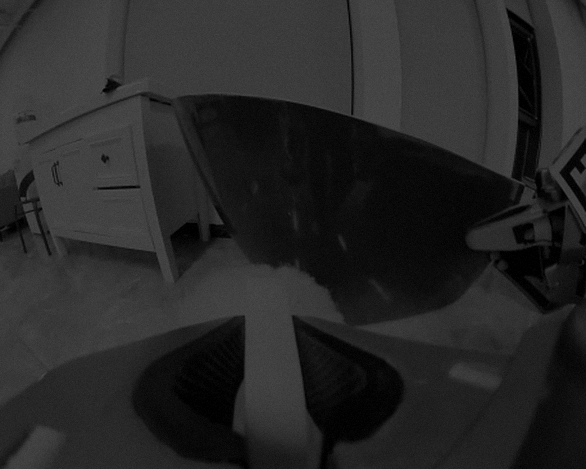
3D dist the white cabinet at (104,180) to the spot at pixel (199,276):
564 millimetres.
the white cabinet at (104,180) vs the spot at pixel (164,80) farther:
The spot at pixel (164,80).
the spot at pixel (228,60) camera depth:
812 millimetres.
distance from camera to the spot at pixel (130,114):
424 millimetres.
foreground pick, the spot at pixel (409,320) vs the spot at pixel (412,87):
The spot at pixel (409,320).
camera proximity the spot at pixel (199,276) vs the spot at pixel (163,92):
The spot at pixel (163,92).
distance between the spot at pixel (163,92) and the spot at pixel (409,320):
1161 millimetres.
